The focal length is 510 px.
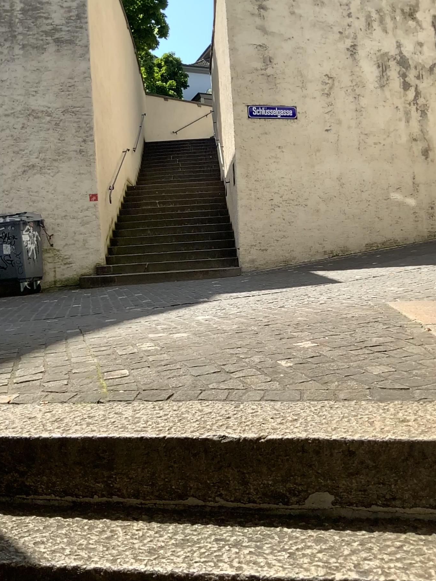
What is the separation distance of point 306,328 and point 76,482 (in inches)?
62.9

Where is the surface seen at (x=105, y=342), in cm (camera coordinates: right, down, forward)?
(-56, 26, 259)

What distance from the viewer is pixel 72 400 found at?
1675 millimetres

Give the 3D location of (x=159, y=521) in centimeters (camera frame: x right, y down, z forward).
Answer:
(-14, 57, 127)

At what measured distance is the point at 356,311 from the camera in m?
3.20

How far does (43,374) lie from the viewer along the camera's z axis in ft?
6.69

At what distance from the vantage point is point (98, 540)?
1.19 metres

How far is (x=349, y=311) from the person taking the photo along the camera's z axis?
322 centimetres

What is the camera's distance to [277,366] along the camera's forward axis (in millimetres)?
1930

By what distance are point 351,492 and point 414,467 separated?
0.16 metres

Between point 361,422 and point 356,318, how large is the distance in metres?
1.66

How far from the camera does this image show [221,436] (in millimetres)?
1298

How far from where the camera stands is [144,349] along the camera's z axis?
2.36 meters

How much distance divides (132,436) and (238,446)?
28 cm

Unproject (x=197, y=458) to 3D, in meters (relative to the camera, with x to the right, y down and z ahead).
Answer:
(-0.05, 0.43, 1.30)

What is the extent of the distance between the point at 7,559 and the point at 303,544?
657 mm

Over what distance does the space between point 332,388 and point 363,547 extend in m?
0.59

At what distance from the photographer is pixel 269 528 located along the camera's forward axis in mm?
1195
